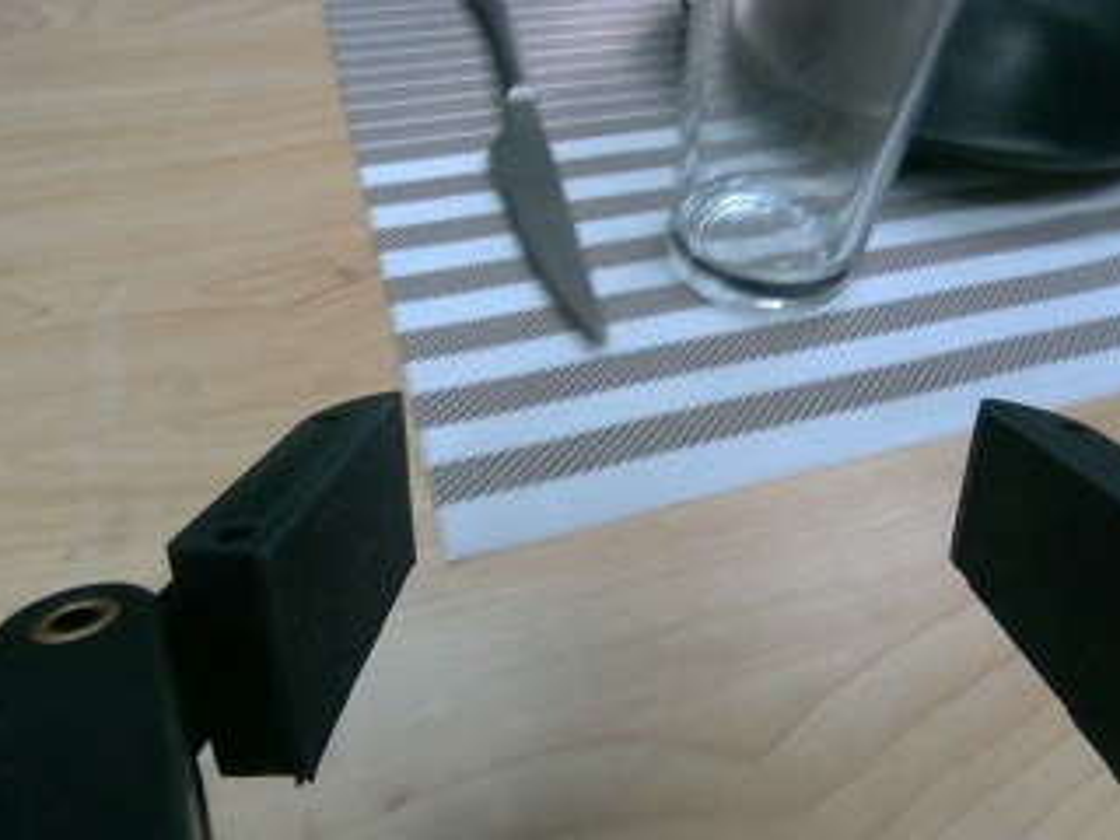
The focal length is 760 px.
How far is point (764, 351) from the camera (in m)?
0.209
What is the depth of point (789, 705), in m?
0.150
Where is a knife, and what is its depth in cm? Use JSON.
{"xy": [540, 173], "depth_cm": 24.6}
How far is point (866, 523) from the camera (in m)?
0.177
